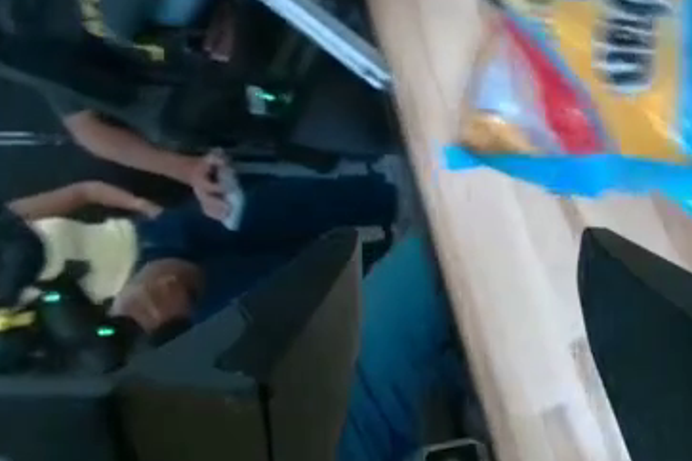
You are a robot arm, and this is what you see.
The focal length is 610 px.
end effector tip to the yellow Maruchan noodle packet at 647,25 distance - 89 mm
